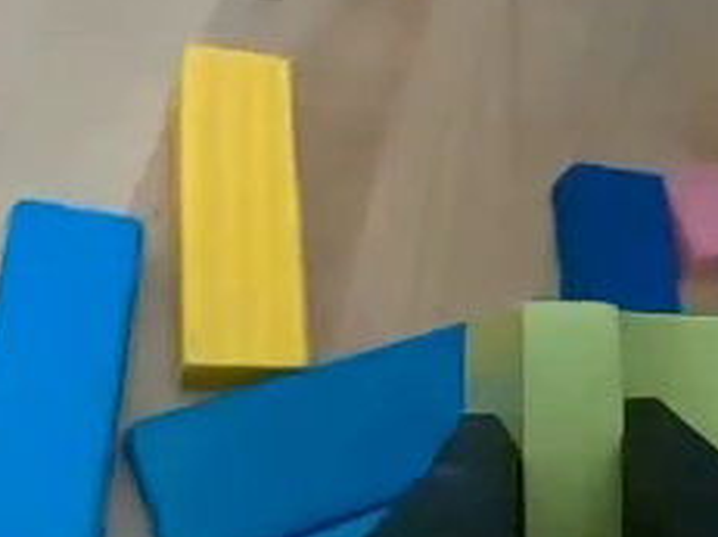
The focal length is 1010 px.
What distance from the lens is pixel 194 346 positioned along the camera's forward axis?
0.635 feet

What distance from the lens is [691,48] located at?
0.929 ft

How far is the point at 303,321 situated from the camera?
20.2 centimetres

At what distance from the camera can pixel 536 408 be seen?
0.093 m

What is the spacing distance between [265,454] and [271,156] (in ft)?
0.209

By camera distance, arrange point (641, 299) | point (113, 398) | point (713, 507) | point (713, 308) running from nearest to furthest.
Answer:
point (713, 507) < point (113, 398) < point (641, 299) < point (713, 308)

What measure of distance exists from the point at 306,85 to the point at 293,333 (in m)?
0.069

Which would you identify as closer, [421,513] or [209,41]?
[421,513]

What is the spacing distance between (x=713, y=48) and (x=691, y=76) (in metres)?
0.015

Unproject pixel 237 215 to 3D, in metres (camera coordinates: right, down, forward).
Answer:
(-0.024, -0.011, 0.207)

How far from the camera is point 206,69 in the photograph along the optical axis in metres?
0.219

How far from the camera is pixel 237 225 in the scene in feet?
0.678

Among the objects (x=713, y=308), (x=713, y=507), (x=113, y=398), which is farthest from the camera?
(x=713, y=308)

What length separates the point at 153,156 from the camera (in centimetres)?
22.3

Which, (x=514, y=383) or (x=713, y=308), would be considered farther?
(x=713, y=308)

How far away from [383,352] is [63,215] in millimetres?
67

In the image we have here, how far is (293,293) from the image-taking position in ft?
0.668

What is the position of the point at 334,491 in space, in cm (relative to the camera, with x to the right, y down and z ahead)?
(-0.4, 4.2, 18.9)

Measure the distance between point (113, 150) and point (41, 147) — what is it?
0.014m

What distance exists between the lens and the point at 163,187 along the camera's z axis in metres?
0.220

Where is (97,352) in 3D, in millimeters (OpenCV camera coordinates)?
(-47, 15, 187)

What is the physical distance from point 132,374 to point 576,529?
128mm

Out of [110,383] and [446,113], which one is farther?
[446,113]
